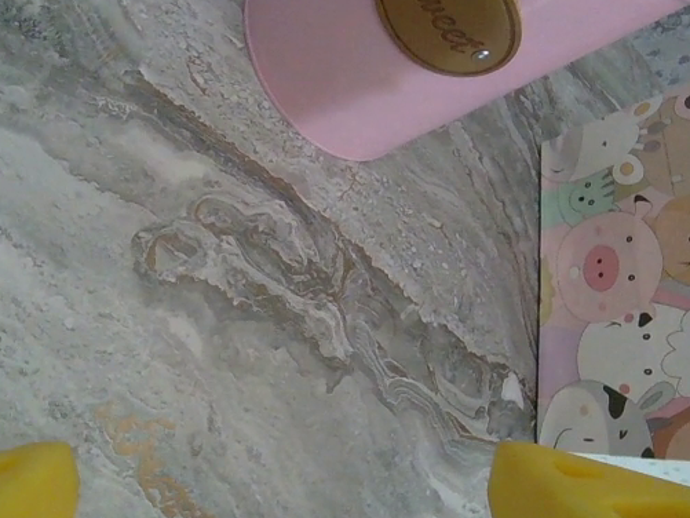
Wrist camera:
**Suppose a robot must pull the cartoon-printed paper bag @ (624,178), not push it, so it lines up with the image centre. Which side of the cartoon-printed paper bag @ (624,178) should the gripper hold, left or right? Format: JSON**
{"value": "left"}

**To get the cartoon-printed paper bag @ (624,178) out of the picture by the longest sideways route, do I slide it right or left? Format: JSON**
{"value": "left"}

